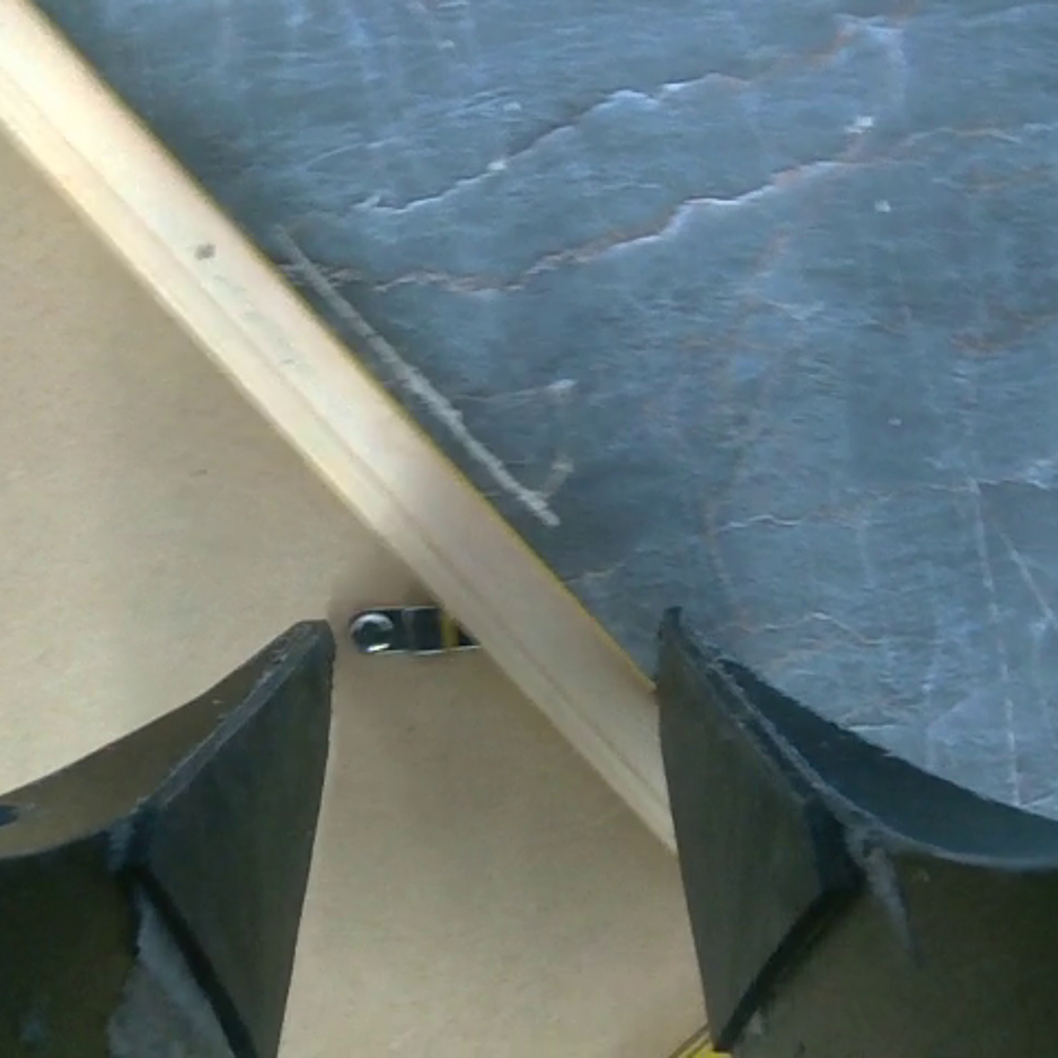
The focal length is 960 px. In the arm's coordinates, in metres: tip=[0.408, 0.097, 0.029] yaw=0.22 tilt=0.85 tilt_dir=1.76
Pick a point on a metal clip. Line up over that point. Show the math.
Metal clip: at (400, 629)
Where the gripper would land: (491, 633)
Gap right in the image ≈ -0.016 m
Gap up in the image ≈ -0.001 m
Image right, in the arm's axes = (cos(yaw), sin(yaw)) = (cos(0.22), sin(0.22)) = (0.976, 0.218)
Image up, in the arm's axes = (-sin(yaw), cos(yaw)) = (-0.218, 0.976)
Move = gap right · image right + gap up · image up = -0.016 · (0.976, 0.218) + (-0.001) · (-0.218, 0.976) = (-0.015, -0.004) m
New position = tip + move = (0.408, 0.097) + (-0.015, -0.004) = (0.393, 0.093) m
Length of the move = √((-0.015)² + (-0.004)²) = 0.016 m
Already lined up (within 0.02 m)? 0.016 < 0.02, so yes
